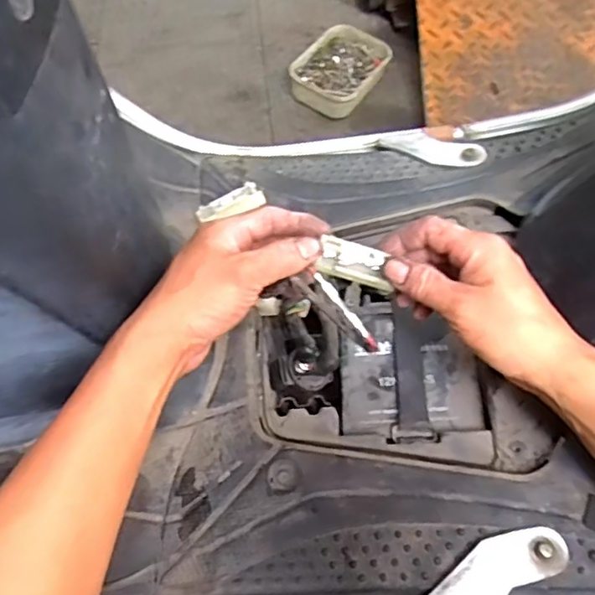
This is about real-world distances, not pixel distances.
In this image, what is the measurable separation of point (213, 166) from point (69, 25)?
294mm

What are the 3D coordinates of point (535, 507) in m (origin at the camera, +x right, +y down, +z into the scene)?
(0.159, 0.140, 0.396)

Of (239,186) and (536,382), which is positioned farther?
(239,186)

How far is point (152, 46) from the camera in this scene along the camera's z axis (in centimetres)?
106.5

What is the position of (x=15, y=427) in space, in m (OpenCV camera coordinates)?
(-0.179, 0.083, 0.376)

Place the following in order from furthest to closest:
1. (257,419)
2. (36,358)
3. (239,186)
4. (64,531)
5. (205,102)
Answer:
(205,102) > (239,186) > (257,419) > (36,358) > (64,531)

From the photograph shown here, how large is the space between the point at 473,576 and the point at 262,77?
894mm

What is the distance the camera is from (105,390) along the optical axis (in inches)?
12.29

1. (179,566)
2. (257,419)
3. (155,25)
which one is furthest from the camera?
(155,25)

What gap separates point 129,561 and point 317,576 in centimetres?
12.8

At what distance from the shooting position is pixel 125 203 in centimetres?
34.2

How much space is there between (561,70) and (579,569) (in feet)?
2.901

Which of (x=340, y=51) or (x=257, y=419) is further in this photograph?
(x=340, y=51)

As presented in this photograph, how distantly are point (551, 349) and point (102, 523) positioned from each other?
0.269 m

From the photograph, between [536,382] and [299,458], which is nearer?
[536,382]

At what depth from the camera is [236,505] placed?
1.383 feet

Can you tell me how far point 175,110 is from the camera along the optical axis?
96.6cm

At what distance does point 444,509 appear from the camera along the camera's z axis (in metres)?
0.408

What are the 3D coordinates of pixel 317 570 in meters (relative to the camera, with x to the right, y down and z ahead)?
(0.013, 0.184, 0.400)

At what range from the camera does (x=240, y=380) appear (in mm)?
472

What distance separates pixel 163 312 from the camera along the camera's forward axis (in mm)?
344

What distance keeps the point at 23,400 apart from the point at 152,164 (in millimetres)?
257

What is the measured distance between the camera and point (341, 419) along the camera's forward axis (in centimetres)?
48.0
